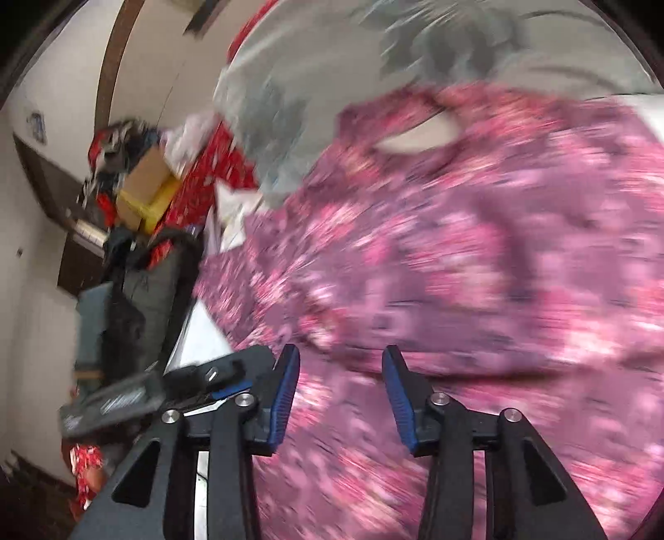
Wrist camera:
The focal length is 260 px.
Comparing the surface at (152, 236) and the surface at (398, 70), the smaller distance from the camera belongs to the surface at (398, 70).
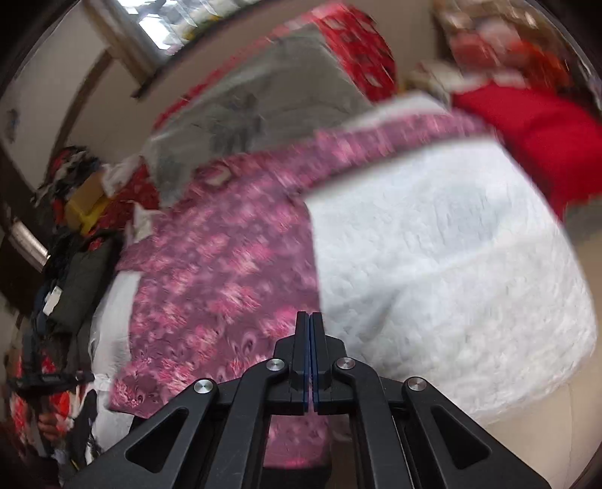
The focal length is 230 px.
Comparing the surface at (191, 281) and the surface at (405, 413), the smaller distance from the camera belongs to the surface at (405, 413).
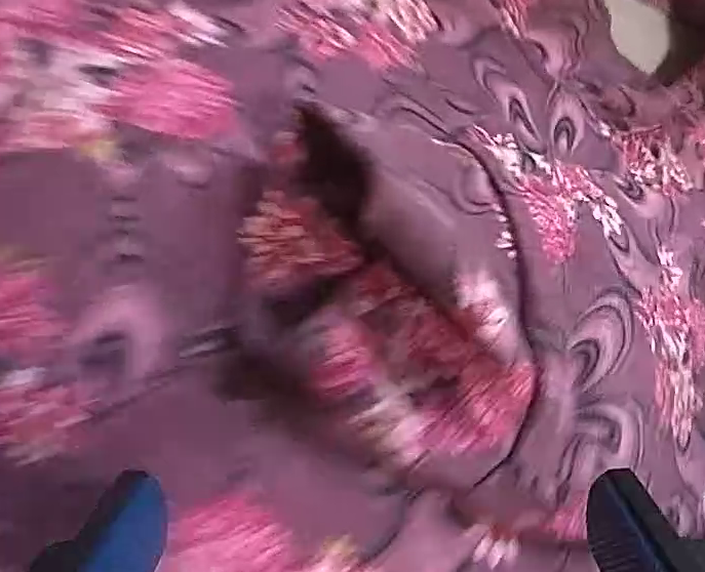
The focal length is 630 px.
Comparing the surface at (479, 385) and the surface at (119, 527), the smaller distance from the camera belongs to the surface at (119, 527).
